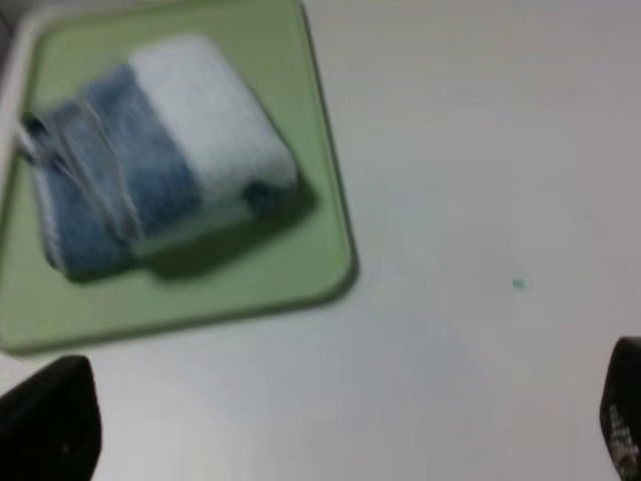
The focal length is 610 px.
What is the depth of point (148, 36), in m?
0.593
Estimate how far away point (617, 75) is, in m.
0.511
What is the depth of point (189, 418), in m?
0.374
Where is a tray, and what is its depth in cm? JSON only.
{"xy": [249, 281], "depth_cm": 42.5}
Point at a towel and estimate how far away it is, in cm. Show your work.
Location: (161, 149)
Opposite edges: (36, 191), (261, 106)
Span in pixels = √((261 − 36)² + (191 − 106)²) = 241 px
True span ≈ 16.9 cm
Distance from the camera = focal length × true span / span in pixels = 610 × 16.9 / 241 = 42.8 cm
